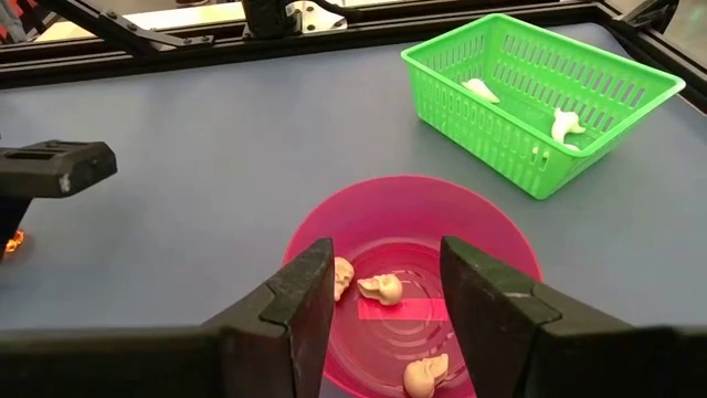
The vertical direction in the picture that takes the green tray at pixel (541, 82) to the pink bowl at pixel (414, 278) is down.
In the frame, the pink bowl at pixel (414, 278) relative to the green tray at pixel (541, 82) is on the left.
